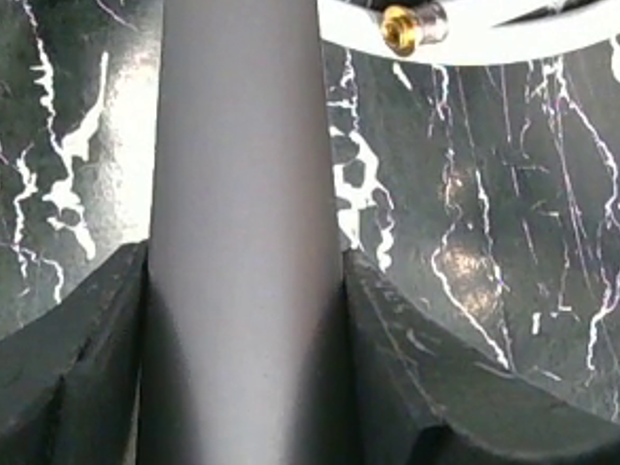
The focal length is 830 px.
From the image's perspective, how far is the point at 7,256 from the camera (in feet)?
0.817

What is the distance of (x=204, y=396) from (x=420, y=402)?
4.2 cm

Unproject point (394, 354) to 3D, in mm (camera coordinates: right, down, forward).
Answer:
(10, 14, 98)

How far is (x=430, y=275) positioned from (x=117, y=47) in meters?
0.140

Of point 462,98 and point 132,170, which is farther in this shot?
point 462,98

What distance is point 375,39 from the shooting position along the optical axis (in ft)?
0.871

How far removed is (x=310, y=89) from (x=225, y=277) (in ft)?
0.143

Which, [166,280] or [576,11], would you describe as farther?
[576,11]

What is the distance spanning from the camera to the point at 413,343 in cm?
10.2

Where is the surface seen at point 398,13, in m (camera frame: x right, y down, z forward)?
(0.028, -0.069, 0.256)

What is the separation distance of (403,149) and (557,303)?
0.095 metres

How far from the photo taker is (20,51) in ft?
0.778

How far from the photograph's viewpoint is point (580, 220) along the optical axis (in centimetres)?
33.0

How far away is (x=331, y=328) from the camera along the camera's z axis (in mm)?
123

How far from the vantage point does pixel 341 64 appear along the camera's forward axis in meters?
0.278

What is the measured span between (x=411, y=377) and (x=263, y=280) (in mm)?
37

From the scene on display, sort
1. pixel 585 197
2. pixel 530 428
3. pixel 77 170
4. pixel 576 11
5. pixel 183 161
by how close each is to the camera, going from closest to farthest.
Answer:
1. pixel 530 428
2. pixel 183 161
3. pixel 77 170
4. pixel 576 11
5. pixel 585 197

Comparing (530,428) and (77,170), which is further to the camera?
(77,170)

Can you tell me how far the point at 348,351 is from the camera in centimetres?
12.4

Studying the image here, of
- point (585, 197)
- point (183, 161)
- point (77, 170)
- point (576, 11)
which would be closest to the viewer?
point (183, 161)

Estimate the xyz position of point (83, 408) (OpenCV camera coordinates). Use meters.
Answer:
(-0.023, 0.018, 0.085)

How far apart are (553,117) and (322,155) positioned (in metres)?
0.196

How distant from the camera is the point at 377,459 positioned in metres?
0.102
